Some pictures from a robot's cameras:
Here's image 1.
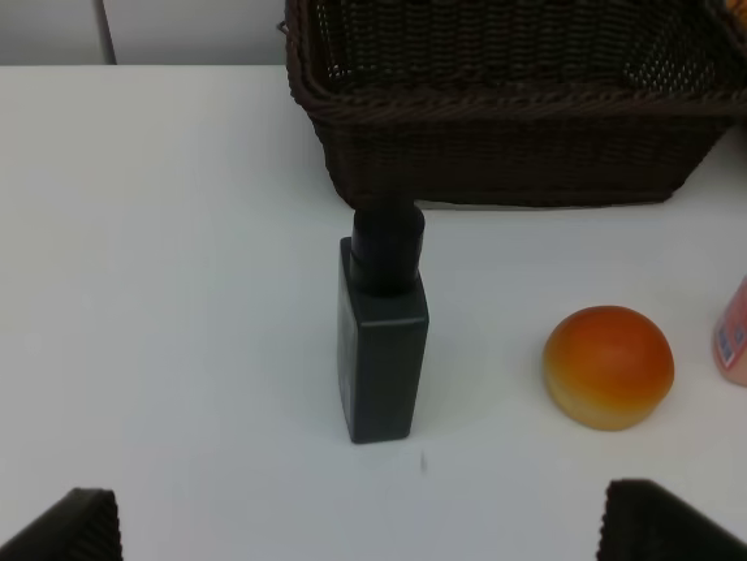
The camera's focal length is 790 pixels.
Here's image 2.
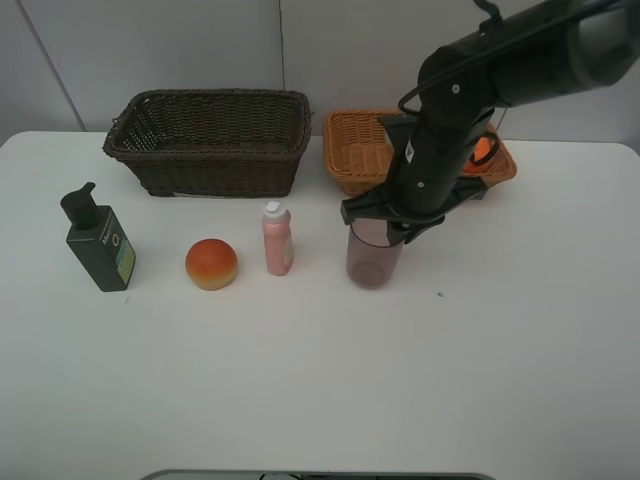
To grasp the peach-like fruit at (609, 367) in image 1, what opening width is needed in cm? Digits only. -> 6.6
